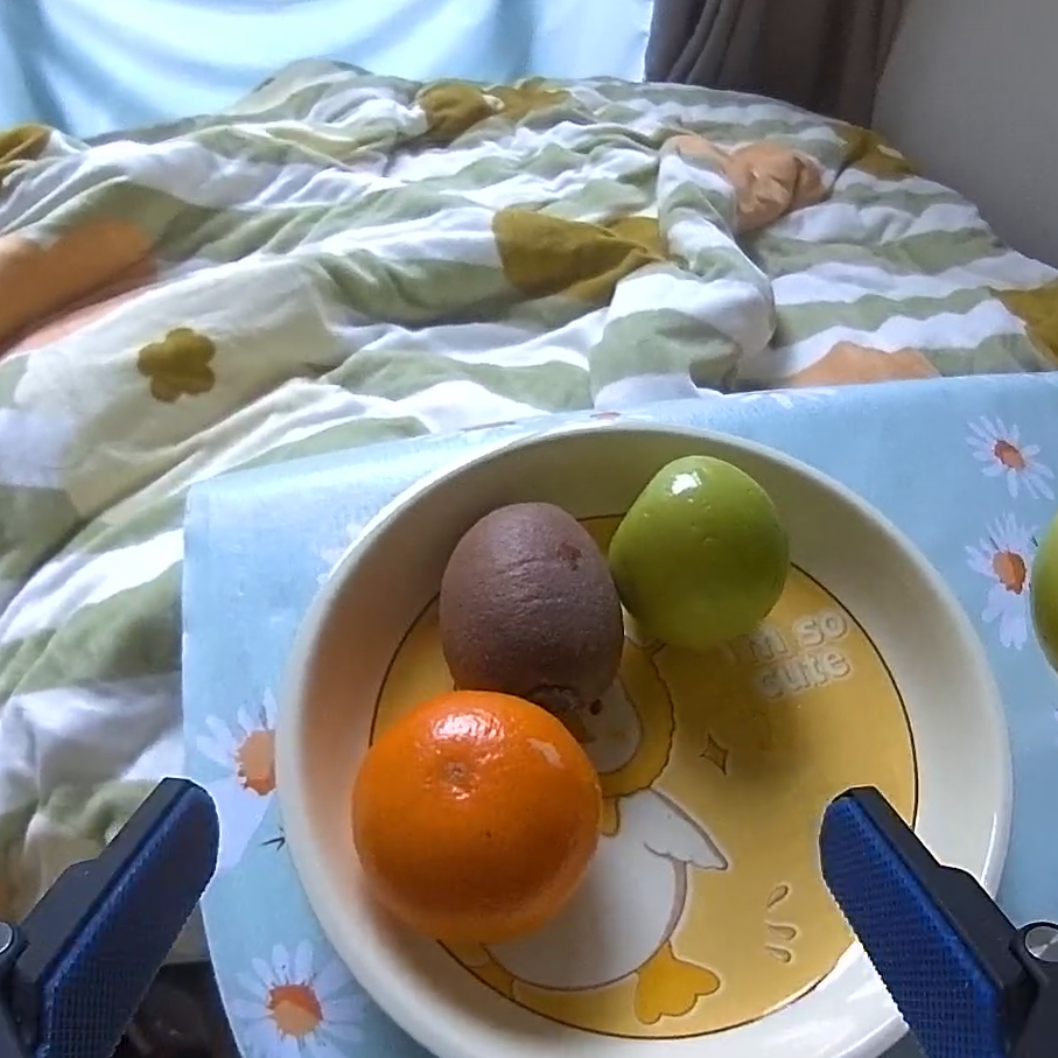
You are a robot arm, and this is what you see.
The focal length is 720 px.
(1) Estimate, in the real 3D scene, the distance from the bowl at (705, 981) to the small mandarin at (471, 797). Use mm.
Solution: approx 84 mm
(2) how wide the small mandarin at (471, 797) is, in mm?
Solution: 54 mm
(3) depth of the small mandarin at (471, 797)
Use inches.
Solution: Close to 5.5 in.
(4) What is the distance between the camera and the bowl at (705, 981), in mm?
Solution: Approximately 160 mm.
